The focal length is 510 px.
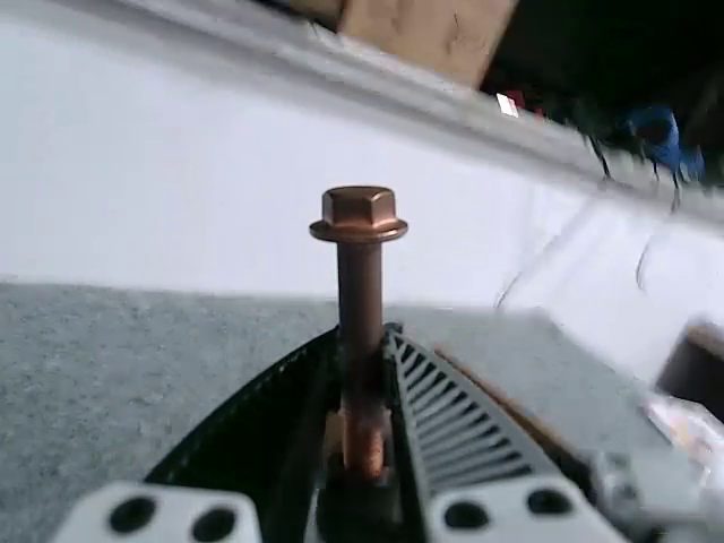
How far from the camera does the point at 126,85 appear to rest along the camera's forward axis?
0.39m

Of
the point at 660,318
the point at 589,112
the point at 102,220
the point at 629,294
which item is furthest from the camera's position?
the point at 660,318

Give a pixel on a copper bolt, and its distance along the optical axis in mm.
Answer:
(360, 294), 121 mm

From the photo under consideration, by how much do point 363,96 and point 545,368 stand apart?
376mm

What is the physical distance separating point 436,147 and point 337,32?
16.5 centimetres

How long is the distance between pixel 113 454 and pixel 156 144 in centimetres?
24.9

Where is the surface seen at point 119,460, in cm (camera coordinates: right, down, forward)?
(-13.4, 10.5, 28.3)

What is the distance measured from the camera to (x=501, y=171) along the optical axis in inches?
25.15

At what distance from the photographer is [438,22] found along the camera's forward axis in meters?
0.51

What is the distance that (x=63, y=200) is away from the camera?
40.6 cm

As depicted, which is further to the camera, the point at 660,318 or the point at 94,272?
the point at 660,318

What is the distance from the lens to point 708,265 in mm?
1036

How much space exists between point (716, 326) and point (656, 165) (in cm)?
58.0

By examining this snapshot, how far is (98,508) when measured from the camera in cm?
7.1

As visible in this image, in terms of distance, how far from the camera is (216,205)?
0.47m

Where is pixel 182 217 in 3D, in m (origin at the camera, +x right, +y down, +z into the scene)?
(-0.161, -0.048, 0.461)

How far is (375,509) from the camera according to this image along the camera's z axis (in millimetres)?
124

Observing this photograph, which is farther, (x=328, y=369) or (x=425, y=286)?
(x=425, y=286)
